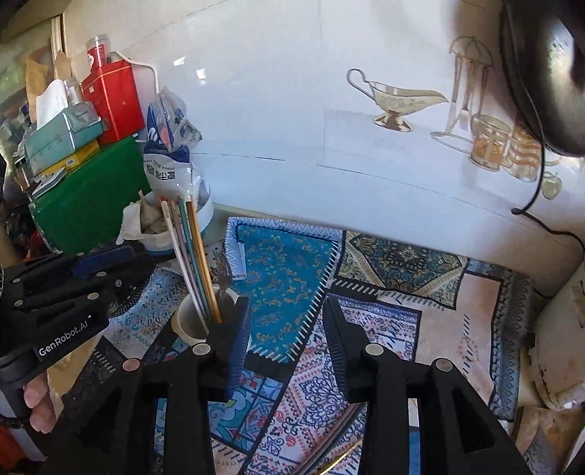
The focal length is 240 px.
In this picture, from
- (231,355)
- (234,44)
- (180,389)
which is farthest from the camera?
(234,44)

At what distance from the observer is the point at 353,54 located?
229mm

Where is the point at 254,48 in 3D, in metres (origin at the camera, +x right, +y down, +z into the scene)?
(-0.053, -0.279, 0.264)

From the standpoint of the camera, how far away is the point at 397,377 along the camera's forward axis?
2.40 inches

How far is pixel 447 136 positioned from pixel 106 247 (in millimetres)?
636

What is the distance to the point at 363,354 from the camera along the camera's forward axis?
0.244 ft

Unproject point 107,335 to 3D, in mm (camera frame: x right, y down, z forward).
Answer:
(-354, 186, 323)

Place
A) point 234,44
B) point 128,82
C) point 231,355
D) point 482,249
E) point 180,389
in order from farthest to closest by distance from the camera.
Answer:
point 128,82, point 482,249, point 234,44, point 231,355, point 180,389

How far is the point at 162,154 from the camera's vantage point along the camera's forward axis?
0.343 metres

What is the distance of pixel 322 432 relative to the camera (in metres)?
0.228

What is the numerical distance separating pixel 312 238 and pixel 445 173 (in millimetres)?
267

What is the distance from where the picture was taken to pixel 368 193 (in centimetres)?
36.2

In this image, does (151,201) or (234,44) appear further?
(151,201)

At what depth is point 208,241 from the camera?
0.483 m

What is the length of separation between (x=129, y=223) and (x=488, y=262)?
26.65 inches

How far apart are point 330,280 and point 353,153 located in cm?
21.6

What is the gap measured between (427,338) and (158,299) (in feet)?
1.578

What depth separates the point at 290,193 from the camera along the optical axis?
0.426 meters

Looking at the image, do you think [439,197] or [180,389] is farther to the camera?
[439,197]

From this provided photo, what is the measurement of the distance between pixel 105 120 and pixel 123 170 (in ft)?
0.427

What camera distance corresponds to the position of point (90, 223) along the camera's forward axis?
1.186 ft

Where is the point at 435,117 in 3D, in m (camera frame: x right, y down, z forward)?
(0.187, -0.157, 0.239)
